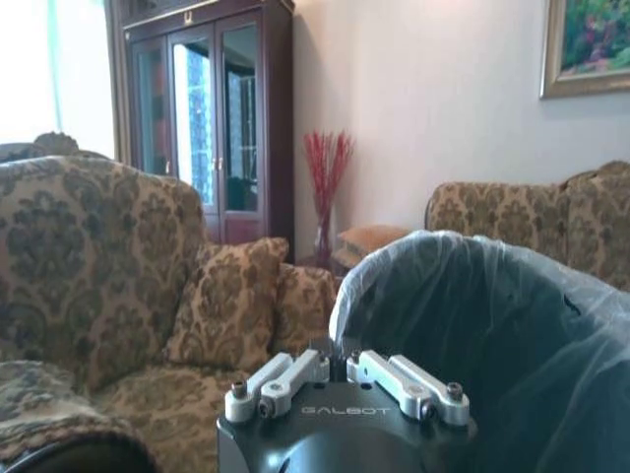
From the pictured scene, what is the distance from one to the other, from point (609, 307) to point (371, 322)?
17.5 centimetres

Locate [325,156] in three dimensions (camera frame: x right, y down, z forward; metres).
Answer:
(0.061, -0.494, 2.575)

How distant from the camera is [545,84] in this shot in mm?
2008

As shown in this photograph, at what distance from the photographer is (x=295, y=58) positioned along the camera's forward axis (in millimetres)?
2753

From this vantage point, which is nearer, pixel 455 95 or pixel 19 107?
pixel 455 95

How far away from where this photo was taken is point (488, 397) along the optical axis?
0.27m

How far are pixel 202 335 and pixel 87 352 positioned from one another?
1.103ft

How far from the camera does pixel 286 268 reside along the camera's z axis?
1314mm

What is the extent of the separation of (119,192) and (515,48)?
2364 millimetres

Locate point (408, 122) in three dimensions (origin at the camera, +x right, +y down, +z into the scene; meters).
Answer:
(0.678, -0.649, 2.393)

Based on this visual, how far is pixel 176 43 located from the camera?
277.3cm

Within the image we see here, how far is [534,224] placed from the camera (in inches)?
72.04

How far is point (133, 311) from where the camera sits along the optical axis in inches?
43.73

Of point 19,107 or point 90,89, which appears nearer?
point 19,107

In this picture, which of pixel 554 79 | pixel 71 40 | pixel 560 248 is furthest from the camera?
pixel 71 40

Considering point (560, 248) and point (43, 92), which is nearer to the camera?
point (560, 248)

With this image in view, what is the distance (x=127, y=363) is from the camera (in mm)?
1070

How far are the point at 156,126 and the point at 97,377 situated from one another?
2.40 meters

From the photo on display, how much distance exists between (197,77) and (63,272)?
82.93 inches

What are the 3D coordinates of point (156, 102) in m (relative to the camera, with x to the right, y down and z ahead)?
(-1.499, -0.938, 2.956)

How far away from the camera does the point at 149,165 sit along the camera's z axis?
116.65 inches

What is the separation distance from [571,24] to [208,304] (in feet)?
7.86

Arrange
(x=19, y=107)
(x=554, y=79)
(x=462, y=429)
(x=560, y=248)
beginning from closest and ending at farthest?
1. (x=462, y=429)
2. (x=560, y=248)
3. (x=554, y=79)
4. (x=19, y=107)
